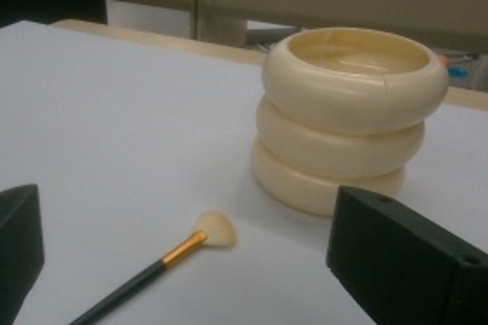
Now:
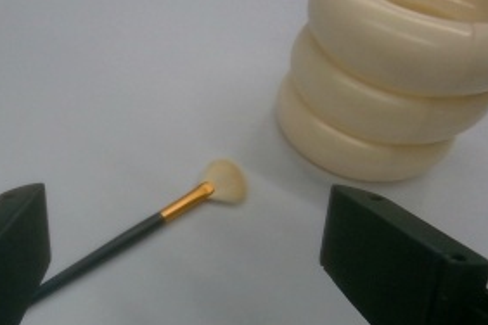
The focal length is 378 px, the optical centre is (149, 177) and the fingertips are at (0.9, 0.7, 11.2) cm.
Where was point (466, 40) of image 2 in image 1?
[382, 88]
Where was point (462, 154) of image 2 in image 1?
[414, 188]
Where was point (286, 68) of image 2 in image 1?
[254, 133]
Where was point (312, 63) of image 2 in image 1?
[274, 122]
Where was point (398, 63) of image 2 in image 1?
[339, 110]
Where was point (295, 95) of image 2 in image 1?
[265, 151]
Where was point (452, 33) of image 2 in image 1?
[371, 84]
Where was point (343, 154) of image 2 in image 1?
[314, 194]
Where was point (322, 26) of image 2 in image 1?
[276, 93]
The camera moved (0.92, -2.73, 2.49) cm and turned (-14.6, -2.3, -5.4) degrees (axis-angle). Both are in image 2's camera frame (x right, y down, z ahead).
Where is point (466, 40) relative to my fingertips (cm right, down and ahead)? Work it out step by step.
In image 1: (382, 88)
Lens distortion: small
Without the rotation = (382, 88) rotated by (14.6, 2.3, 5.4) degrees = (440, 0)
Shift in y = 0 - 40 = -40 px
Pixels from centre = 0 - 177 = -177 px
Depth = (focal length * move down - pixels from centre * move ahead) / shift = (378 * (-2.73) - (-177) * 2.49) / (-40) = (-1031.94 - (-440.73)) / (-40) = -591.21 / (-40) = 14.8 cm
Right of the camera ≈ 12.6 cm
Down from the camera ≈ -5.4 cm
From the fingertips = (right, down, depth) - fingertips = (12.6, -5.4, 14.8) - (0.9, 0.7, 11.2) = (11.7, -6.1, 3.6) cm
Would the fingertips close on that exact spot? no
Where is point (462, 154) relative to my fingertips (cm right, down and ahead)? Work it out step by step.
In image 1: (414, 188)
Lens distortion: small
Without the rotation = (414, 188) rotated by (14.6, 2.3, 5.4) degrees = (444, 116)
Shift in y = 116 - 154 = -38 px
Pixels from centre = 116 - 177 = -61 px
Depth = (focal length * move down - pixels from centre * move ahead) / shift = (378 * (-2.73) - (-61) * 2.49) / (-38) = (-1031.94 - (-151.89)) / (-38) = -880.05 / (-38) = 23.2 cm
Right of the camera ≈ 19.5 cm
Down from the camera ≈ -1.4 cm
From the fingertips = (right, down, depth) - fingertips = (19.5, -1.4, 23.2) - (0.9, 0.7, 11.2) = (18.6, -2.1, 12.0) cm
Would the fingertips close on that exact spot? no
